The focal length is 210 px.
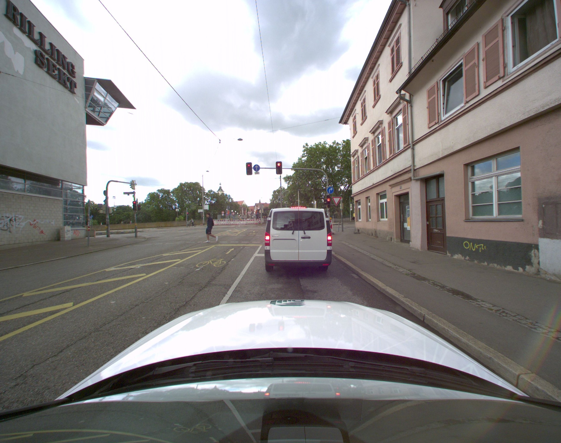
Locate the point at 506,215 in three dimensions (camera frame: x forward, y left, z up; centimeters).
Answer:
(574, -608, 13)

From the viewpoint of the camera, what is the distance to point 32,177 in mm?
14488

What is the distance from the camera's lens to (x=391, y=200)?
11716mm

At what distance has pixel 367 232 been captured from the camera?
51.9 ft

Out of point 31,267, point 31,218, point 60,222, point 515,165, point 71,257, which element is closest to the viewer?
point 515,165

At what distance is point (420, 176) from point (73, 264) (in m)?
14.0

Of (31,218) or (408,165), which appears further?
(31,218)

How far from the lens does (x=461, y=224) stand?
22.9ft

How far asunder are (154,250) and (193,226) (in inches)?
1383

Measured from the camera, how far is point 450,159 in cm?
737

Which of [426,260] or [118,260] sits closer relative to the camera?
[426,260]

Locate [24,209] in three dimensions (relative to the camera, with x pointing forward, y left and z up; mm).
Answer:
(13855, 17130, 678)

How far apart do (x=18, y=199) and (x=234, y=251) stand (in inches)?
607

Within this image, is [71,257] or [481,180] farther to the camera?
[71,257]

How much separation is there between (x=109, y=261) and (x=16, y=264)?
402 cm

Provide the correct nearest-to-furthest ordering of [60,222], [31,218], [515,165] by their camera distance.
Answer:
[515,165]
[31,218]
[60,222]

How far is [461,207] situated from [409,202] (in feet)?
9.55

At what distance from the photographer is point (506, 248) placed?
557 cm

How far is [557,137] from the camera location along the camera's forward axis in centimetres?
447

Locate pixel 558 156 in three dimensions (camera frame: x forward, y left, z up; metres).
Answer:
(4.48, -5.83, 1.35)

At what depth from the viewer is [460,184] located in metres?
6.97

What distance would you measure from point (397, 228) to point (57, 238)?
24284mm

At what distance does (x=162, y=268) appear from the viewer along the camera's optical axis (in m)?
6.59
